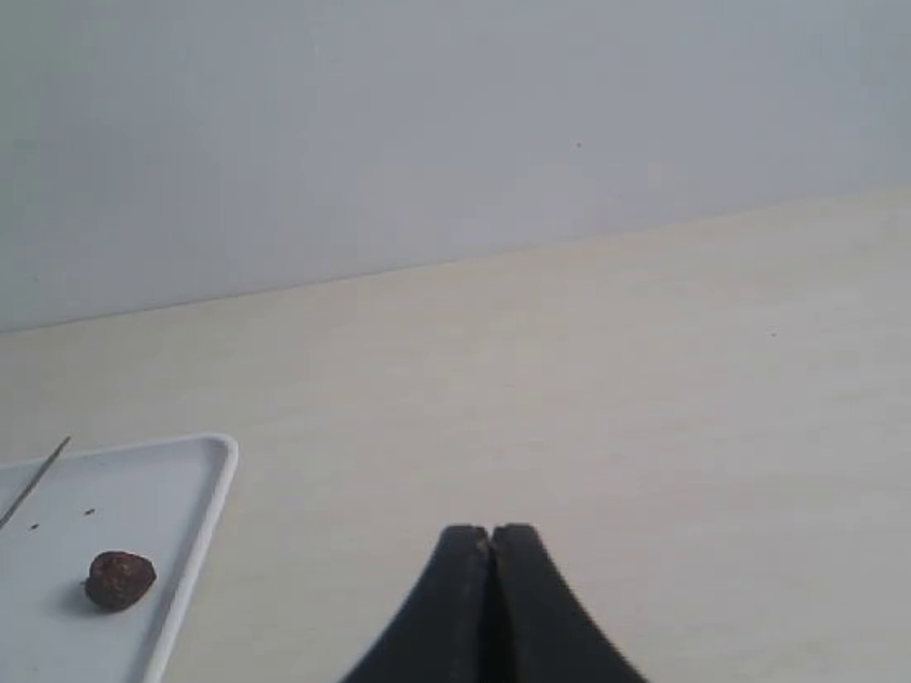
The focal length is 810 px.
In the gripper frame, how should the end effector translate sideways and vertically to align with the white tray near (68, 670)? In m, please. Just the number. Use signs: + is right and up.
[-0.181, -0.185]
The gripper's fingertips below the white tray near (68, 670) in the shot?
no
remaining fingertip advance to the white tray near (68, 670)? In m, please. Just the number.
0.192
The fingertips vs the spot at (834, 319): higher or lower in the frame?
lower
